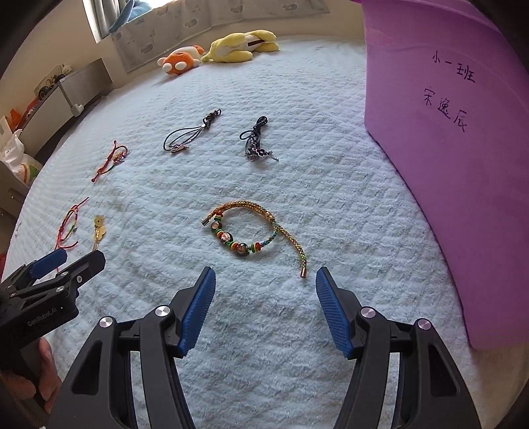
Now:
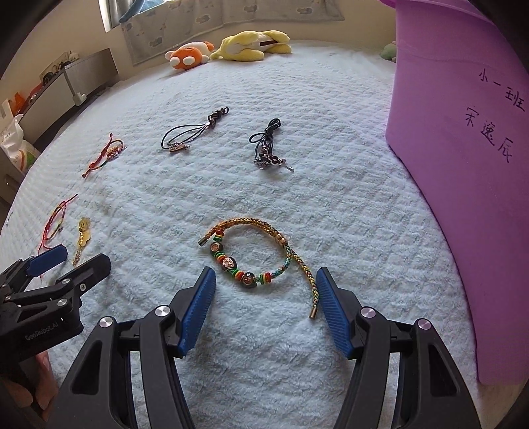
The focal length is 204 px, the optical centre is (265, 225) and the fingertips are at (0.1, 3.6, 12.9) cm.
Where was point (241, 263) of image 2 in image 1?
[236, 237]
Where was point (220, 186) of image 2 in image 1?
[217, 178]
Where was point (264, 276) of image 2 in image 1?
[254, 245]
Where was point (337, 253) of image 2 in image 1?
[316, 224]
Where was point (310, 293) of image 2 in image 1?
[295, 257]
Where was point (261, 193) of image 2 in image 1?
[251, 181]
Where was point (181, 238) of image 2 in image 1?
[186, 222]
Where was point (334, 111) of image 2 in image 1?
[316, 105]
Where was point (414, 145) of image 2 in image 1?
[388, 128]
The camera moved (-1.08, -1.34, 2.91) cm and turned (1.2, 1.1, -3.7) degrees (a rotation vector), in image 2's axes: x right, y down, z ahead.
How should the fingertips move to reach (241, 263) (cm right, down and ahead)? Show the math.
Same point in image 1: (236, 237)
Lens distortion: small
Without the rotation = (236, 237) rotated by (-1.2, -1.1, 3.7) degrees = (231, 239)
Shift in y = 239 - 263 = -24 px
Pixels from centre = 239 - 225 = 14 px
Depth = (focal length · move down - pixels from centre · move ahead) / shift = (204 · (-1.34) - 14 · 2.91) / (-24) = (-273.36 - 40.74) / (-24) = -314.1 / (-24) = 13.1 cm
Right of the camera = (x - centre x) · depth / focal length = (241 - 265) · 13.1 / 204 = -1.5 cm
Down from the camera = (y - centre y) · depth / focal length = (263 - 225) · 13.1 / 204 = 2.4 cm
From the fingertips = (right, down, depth) - fingertips = (-1.5, 2.4, 13.1) - (0.1, 3.6, 12.9) = (-1.6, -1.2, 0.2) cm
Would the fingertips close on that exact spot? maybe
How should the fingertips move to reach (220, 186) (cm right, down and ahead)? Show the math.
Same point in image 1: (217, 178)
Lens distortion: small
Without the rotation = (217, 178) rotated by (-1.2, -1.1, 3.7) degrees = (216, 179)
Shift in y = 179 - 186 = -7 px, too small to triangulate
Estimated depth ≈ 16.7 cm
Right of the camera ≈ -3.8 cm
Down from the camera ≈ -3.3 cm
From the fingertips = (right, down, depth) - fingertips = (-3.8, -3.3, 16.7) - (0.1, 3.6, 12.9) = (-3.9, -6.9, 3.8) cm
Would the fingertips close on that exact spot? no
